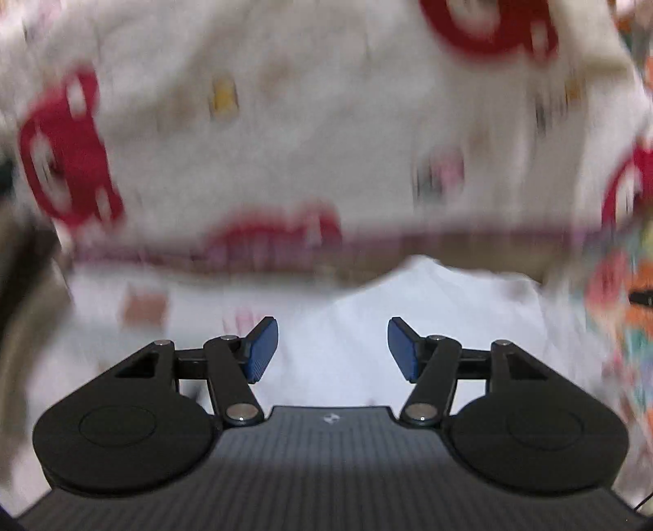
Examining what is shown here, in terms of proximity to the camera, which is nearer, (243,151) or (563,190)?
(243,151)

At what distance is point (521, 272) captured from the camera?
1.686 ft

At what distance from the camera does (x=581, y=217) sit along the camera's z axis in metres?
0.400

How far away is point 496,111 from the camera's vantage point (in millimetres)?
327

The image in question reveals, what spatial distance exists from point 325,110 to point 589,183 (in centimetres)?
45.4

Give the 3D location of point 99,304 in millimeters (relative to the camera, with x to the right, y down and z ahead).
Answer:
(-315, 71, 327)

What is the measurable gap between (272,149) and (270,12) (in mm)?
163

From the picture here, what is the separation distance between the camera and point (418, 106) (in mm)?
323

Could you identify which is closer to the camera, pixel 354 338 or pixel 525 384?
pixel 525 384

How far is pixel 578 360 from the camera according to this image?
1.322 feet

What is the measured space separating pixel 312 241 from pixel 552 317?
0.492 meters

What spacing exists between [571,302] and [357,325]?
49.5 centimetres

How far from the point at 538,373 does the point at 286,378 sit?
292 mm

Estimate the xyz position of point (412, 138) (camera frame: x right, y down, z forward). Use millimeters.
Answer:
(100, -139, 347)

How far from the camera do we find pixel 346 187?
0.378 meters

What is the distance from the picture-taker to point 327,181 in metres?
0.371

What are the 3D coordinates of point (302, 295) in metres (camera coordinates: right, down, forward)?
(-0.039, 0.060, 0.426)

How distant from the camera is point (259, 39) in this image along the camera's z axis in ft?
0.860

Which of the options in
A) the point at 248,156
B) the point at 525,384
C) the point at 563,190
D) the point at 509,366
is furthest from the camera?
the point at 563,190

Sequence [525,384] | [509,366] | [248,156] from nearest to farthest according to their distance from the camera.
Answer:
[525,384] < [509,366] < [248,156]

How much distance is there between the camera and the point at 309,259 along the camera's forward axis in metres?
0.438

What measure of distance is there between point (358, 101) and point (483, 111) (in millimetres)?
166

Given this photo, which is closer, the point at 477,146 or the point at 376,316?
the point at 477,146
